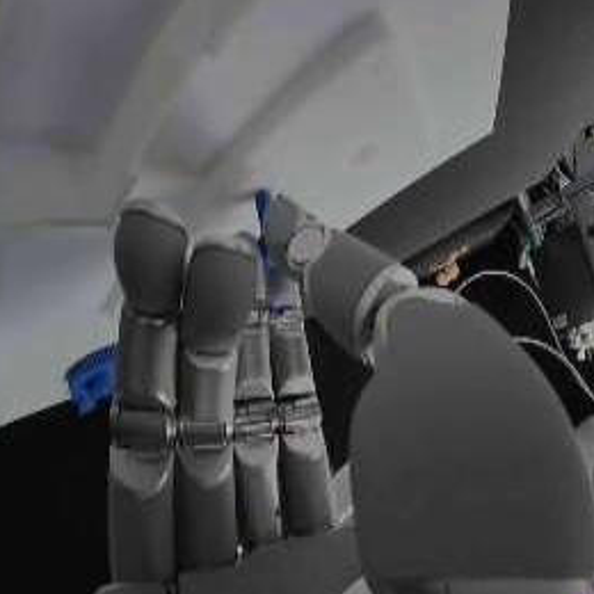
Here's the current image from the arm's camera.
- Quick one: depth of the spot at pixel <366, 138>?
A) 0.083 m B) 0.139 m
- B)
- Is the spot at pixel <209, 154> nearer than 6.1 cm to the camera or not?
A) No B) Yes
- A)
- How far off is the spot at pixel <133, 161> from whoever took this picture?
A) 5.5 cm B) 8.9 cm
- B)
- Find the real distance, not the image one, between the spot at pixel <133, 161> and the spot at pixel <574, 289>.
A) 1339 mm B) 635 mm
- A)
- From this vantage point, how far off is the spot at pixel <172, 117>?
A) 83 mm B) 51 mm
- A)
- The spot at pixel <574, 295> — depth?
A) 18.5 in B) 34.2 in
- B)
